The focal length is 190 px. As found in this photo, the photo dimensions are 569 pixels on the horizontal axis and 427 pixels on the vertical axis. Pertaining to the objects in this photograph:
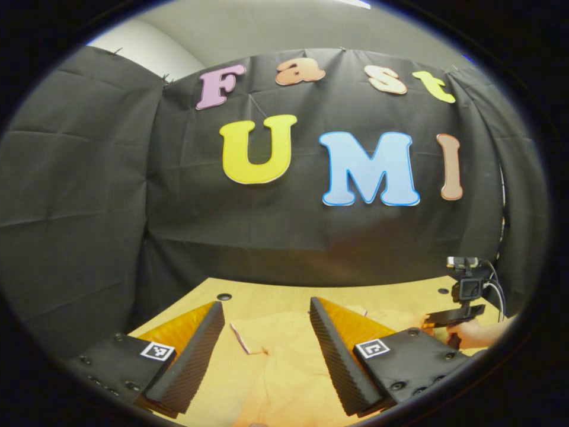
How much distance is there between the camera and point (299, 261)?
0.749 meters

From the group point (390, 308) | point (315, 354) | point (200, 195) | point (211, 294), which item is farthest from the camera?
point (200, 195)

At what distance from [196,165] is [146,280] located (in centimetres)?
81.2

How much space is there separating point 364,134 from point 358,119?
0.088 m

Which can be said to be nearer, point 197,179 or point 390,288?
point 390,288

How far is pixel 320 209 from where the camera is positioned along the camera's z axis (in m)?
0.741

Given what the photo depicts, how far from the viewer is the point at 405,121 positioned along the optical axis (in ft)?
2.127

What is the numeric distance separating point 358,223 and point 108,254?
3.862 ft

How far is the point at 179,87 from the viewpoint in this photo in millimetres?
922

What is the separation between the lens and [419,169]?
0.651 metres

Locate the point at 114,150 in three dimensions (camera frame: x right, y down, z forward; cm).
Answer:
(-94.4, -42.0, 68.6)

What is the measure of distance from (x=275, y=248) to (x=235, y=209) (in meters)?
0.255

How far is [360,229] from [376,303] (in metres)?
0.334

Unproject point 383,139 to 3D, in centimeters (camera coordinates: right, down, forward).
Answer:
(42.7, -35.3, 66.9)

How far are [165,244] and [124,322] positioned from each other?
0.596 meters

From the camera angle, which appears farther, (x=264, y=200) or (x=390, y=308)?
(x=264, y=200)

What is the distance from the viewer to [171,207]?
33.91 inches

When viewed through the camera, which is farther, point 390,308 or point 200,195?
point 200,195

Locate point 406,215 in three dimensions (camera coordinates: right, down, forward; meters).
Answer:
(0.510, 0.006, 0.675)

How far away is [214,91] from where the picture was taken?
90.5 cm

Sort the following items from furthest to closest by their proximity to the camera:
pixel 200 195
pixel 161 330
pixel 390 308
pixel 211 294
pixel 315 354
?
1. pixel 200 195
2. pixel 211 294
3. pixel 390 308
4. pixel 315 354
5. pixel 161 330

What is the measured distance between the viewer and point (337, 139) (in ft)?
2.312

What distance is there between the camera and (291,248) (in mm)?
754
